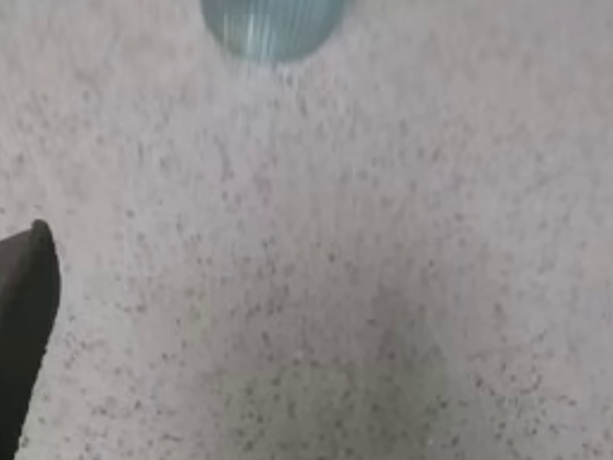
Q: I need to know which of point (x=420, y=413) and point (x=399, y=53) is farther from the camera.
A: Point (x=399, y=53).
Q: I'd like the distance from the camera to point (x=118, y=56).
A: 0.395 m.
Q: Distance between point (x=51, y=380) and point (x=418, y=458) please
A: 0.160 m.
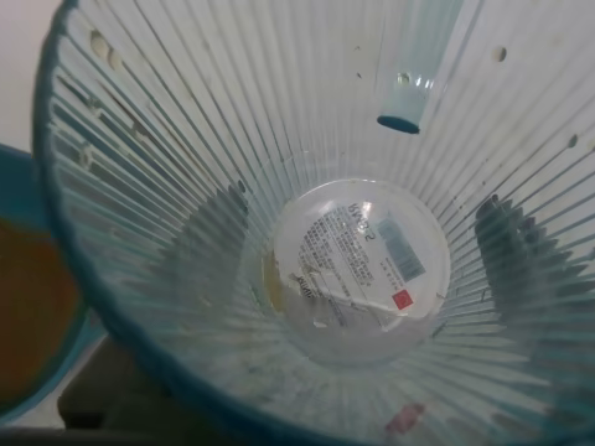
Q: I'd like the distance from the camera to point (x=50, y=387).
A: 0.338 m.
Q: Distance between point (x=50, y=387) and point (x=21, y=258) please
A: 0.122 m.
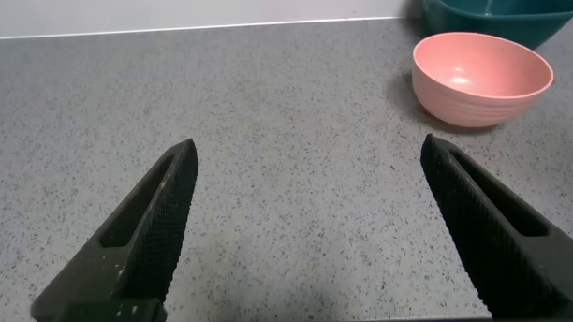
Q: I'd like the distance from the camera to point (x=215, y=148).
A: 0.355 m.
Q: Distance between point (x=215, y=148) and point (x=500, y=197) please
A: 0.305 m.
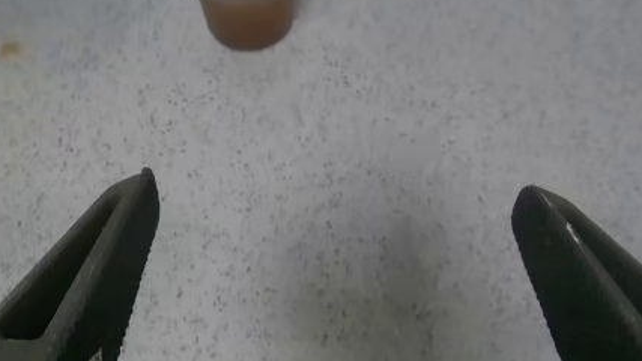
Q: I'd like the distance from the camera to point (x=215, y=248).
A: 0.326 m.
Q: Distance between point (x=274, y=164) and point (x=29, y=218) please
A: 0.177 m.
